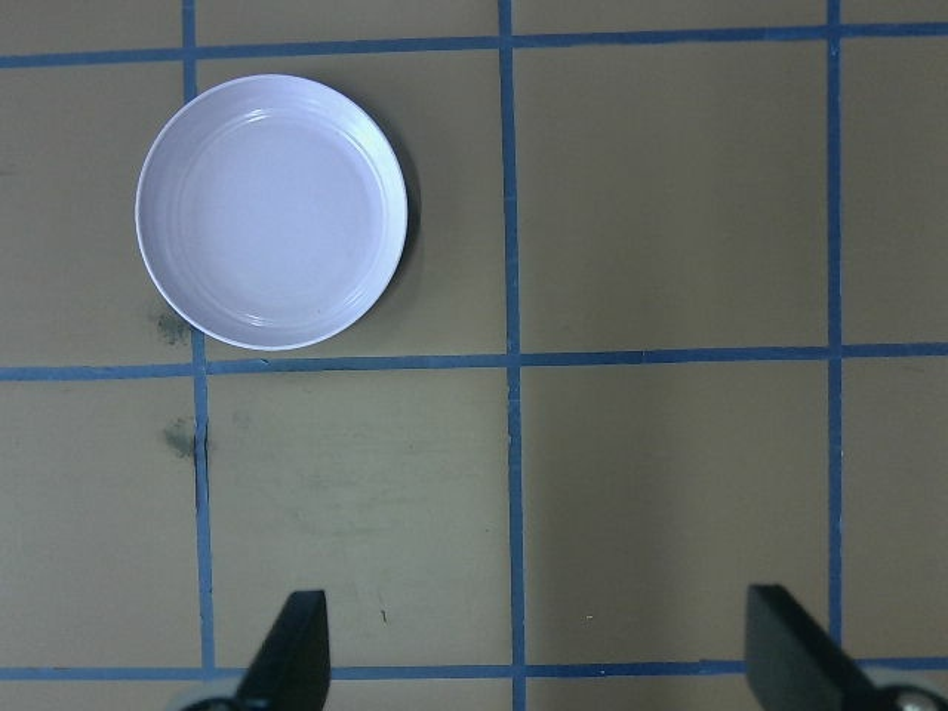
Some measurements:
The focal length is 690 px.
The breadth of the lavender plate is about 7.8 inches.
